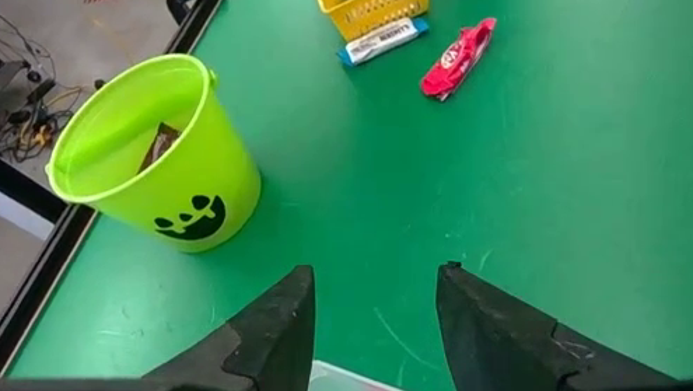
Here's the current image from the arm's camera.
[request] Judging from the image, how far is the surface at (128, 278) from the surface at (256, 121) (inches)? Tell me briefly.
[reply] 7.9 in or so.
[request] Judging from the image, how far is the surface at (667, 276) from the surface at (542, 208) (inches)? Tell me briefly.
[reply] 3.2 in or so.
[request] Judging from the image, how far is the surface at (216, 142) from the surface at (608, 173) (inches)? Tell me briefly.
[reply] 11.0 in or so.
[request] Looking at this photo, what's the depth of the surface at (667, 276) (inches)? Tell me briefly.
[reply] 10.5 in, roughly.
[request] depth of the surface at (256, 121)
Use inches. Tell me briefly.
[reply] That's 18.8 in.
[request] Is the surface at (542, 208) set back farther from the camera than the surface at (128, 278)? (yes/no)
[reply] No.
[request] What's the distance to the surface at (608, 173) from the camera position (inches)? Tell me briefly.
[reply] Looks like 12.3 in.
